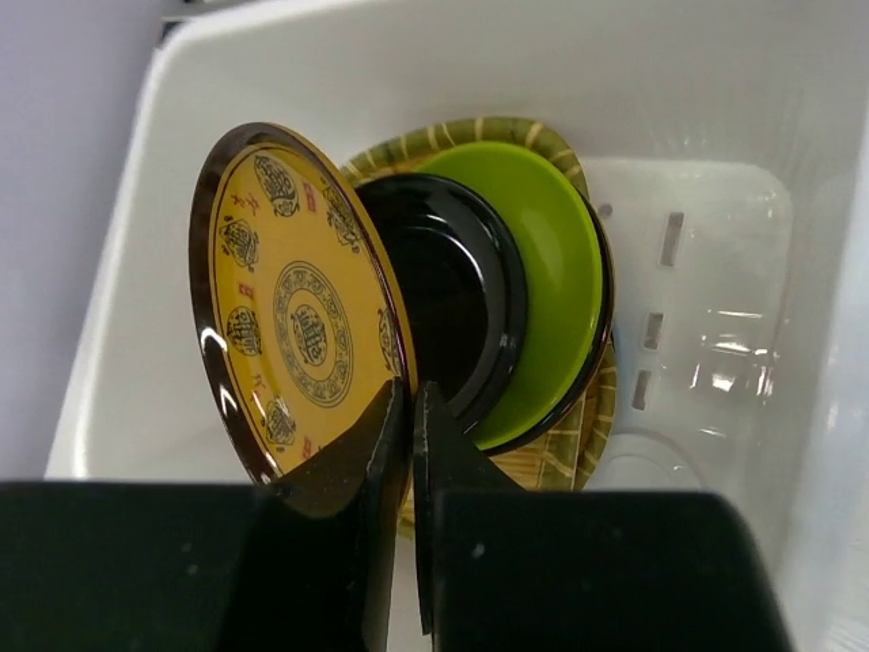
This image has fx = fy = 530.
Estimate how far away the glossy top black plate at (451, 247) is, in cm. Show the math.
True size ≈ 11.4 cm
Opposite edges: (421, 174), (497, 398)
Size in the image = √((497 − 421)² + (398 − 174)²) = 237 px
Distance from the camera = focal length × true size ÷ size in the image = 530 × 11.4 ÷ 237 = 25.5 cm
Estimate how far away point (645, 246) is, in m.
0.284
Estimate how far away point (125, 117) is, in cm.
66.8
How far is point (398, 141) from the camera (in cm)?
29.0
